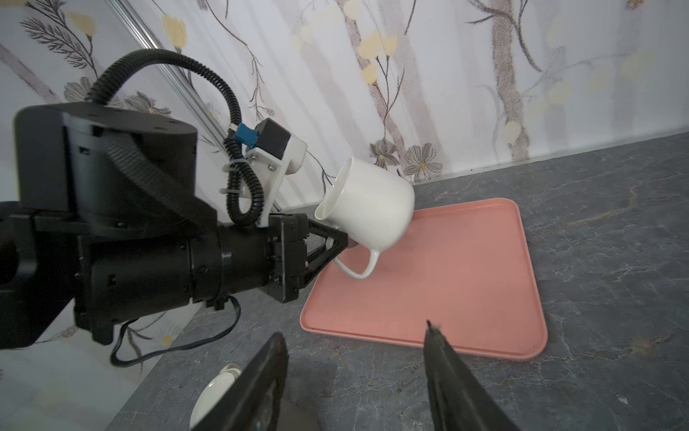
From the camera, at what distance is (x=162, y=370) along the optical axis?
0.556 m

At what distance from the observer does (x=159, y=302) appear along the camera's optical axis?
160 millimetres

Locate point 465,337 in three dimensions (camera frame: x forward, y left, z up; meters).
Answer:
(0.318, -0.147, -0.159)

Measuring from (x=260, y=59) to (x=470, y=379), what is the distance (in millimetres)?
745

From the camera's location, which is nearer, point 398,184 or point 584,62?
point 398,184

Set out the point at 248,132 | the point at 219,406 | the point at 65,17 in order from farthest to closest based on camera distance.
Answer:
the point at 65,17 → the point at 248,132 → the point at 219,406

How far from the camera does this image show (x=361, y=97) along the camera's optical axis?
603 mm

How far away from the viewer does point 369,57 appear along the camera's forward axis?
544 millimetres

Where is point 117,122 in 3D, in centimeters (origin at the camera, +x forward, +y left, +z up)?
(12.7, 12.4, 4.1)

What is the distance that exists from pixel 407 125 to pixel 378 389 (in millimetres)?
512

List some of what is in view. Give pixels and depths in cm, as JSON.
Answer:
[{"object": "white mug", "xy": [373, 208], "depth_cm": 26.6}, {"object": "pink tray", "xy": [465, 279], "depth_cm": 37.5}]

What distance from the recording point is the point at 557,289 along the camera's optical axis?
31.2 cm

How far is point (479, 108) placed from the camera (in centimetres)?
52.6

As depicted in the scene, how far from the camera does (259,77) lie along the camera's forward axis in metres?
0.662

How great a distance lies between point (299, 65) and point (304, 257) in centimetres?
55.6

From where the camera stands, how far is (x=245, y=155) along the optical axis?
0.217 meters

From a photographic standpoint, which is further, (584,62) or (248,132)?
(584,62)

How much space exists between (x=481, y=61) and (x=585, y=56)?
16.4 cm
